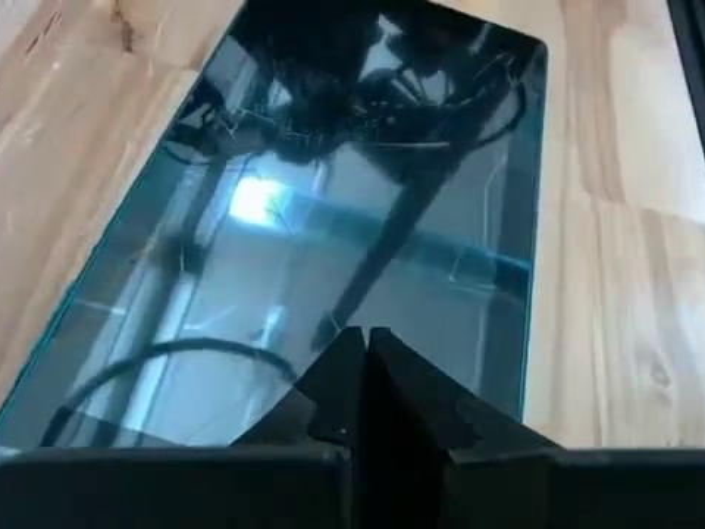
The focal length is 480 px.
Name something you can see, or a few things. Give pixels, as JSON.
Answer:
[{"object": "glass", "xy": [335, 221]}]

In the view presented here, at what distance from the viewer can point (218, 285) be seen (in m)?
0.116

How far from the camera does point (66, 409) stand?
0.312 ft

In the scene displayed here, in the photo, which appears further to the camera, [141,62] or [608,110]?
[608,110]

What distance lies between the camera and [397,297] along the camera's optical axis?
0.415ft

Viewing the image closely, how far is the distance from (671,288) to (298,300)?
109 mm

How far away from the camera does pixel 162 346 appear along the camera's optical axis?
0.348 ft

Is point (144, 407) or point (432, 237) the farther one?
point (432, 237)

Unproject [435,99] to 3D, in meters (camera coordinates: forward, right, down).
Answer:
(0.163, 0.028, -0.056)

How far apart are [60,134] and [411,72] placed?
0.113 m

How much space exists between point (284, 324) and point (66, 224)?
5.9 centimetres

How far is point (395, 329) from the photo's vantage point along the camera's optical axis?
12.2cm

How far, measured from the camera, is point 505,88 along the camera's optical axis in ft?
0.566

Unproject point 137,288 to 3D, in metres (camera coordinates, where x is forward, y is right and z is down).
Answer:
(0.111, -0.052, 0.006)

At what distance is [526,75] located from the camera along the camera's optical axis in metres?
0.178

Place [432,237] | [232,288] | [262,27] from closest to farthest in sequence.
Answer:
1. [232,288]
2. [432,237]
3. [262,27]

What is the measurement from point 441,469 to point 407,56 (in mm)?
148

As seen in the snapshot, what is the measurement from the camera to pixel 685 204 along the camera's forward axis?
16.0 cm
